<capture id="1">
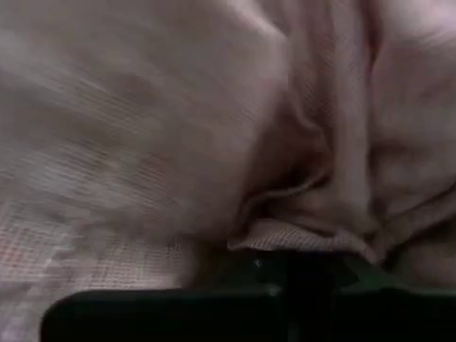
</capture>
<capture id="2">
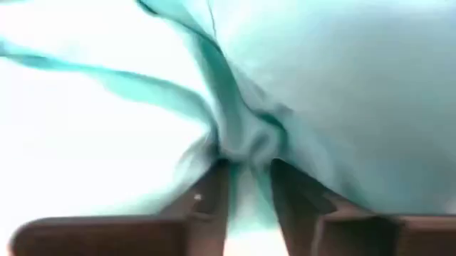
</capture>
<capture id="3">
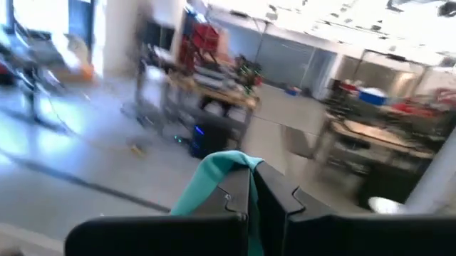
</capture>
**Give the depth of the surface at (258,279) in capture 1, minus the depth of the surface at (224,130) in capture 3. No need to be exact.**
-111 in

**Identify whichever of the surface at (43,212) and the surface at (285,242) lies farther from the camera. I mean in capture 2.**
The surface at (43,212)

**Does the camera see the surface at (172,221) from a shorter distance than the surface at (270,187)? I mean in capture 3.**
Yes

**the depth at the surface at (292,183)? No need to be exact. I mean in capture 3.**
Around 3 in

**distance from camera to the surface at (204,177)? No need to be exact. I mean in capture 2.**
Around 3 in

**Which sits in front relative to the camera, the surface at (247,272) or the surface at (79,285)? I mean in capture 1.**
The surface at (247,272)

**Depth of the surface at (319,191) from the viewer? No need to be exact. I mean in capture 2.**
Around 3 in

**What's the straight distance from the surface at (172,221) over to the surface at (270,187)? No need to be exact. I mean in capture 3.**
Around 2 in

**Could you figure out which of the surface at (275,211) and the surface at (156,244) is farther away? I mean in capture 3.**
The surface at (275,211)

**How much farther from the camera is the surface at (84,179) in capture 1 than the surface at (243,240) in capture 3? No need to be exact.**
2 in

